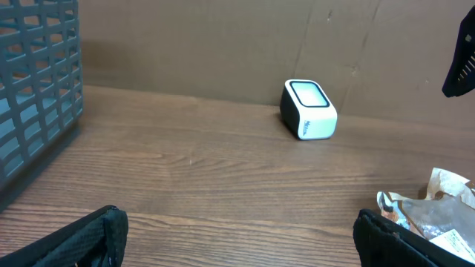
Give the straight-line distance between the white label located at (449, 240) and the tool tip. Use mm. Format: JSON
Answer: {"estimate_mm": 300}
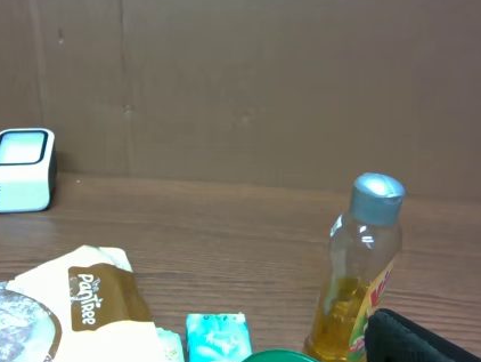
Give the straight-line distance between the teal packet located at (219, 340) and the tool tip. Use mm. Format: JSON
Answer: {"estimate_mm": 210}
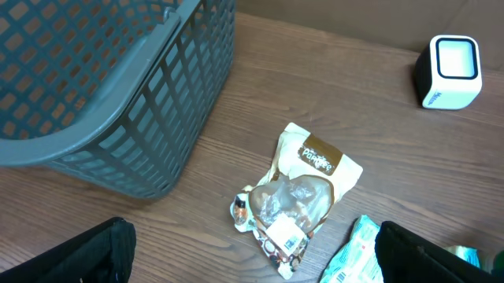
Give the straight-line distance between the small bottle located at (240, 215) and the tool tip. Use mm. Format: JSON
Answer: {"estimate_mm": 302}
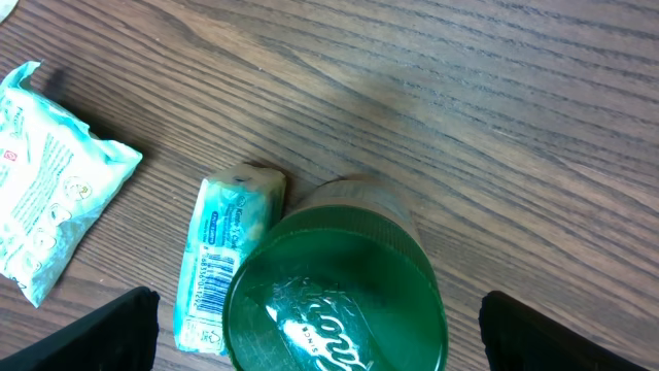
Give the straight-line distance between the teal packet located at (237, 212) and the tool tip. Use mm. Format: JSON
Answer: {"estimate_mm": 53}
